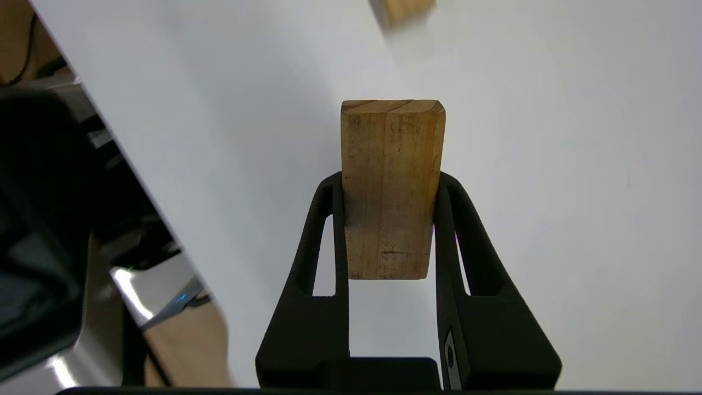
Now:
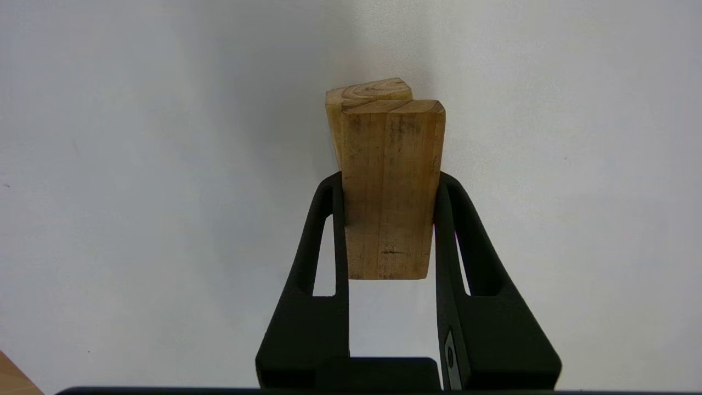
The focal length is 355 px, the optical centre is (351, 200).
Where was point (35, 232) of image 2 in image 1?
[179, 120]
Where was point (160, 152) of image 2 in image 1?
[256, 40]
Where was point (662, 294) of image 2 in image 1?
[682, 89]
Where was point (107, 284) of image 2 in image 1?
[226, 157]
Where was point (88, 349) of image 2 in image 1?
[214, 223]
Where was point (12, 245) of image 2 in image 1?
[164, 134]
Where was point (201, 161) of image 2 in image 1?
[283, 41]
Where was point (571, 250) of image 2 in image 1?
[578, 61]
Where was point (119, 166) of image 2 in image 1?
[231, 56]
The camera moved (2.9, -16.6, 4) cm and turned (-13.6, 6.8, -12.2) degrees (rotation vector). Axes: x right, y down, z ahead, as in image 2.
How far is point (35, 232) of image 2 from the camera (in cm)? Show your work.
Match in image 1: (179, 120)
Lens distortion: small
With the camera's turn undone = (179, 120) rotated by (13.6, -6.8, 12.2) degrees = (137, -32)
Shift in y = -32 - 232 = -264 px
Pixels from centre = -32 - 200 = -232 px
Depth = (focal length * move down - pixels from centre * move ahead) / shift = (355 * (-16.6) - (-232) * 4) / (-264) = (-5893 - (-928)) / (-264) = -4965 / (-264) = 18.8 cm
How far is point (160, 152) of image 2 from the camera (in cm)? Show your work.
Match in image 1: (256, 40)
Lens distortion: small
With the camera's turn undone = (256, 40) rotated by (13.6, -6.8, 12.2) degrees = (244, -111)
Shift in y = -111 - 152 = -263 px
Pixels from centre = -111 - 200 = -311 px
Depth = (focal length * move down - pixels from centre * move ahead) / shift = (355 * (-16.6) - (-311) * 4) / (-263) = (-5893 - (-1244)) / (-263) = -4649 / (-263) = 17.7 cm
